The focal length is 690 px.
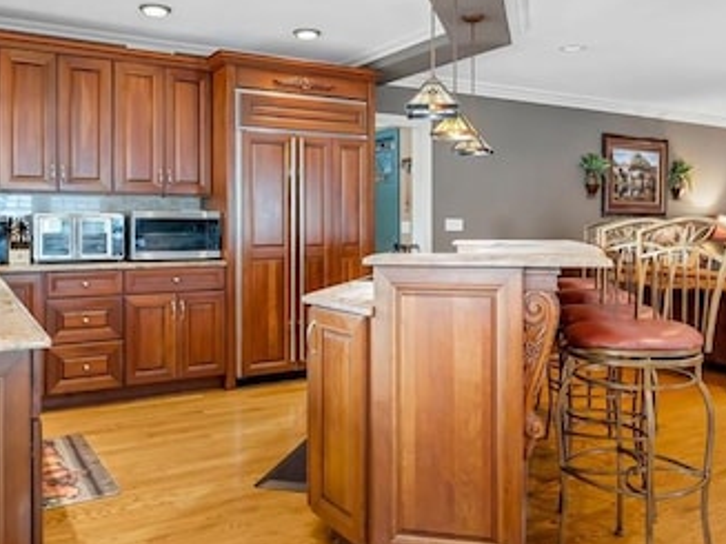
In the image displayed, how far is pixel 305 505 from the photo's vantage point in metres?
2.76

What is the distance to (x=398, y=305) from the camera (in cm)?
205

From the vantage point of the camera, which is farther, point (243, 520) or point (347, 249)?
point (347, 249)

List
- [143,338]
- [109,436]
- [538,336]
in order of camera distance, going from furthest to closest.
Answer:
[143,338]
[109,436]
[538,336]

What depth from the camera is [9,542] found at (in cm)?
149

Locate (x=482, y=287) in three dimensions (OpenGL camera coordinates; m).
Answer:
(0.34, -0.04, -1.96)

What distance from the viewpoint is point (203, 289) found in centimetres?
458

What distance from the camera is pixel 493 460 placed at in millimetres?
1990

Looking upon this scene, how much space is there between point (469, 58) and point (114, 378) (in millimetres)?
3301

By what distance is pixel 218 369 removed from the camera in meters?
4.65

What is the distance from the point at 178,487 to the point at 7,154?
2434 mm

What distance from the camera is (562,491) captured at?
2.23 metres

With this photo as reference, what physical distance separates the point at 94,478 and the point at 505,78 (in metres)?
4.57

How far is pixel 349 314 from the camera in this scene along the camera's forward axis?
2.17 meters

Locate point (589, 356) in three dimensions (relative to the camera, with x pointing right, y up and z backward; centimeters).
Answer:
(70, -26, -212)

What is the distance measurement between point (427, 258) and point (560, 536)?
40.7 inches

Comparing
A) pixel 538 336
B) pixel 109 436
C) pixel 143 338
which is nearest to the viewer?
pixel 538 336

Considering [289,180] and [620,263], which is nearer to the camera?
[620,263]

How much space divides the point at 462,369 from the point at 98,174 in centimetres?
326

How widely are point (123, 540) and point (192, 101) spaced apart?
3.06 m

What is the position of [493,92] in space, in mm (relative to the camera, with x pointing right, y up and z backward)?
(1212, 1660, -6278)

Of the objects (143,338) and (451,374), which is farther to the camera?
(143,338)

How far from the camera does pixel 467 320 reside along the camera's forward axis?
1.99 m
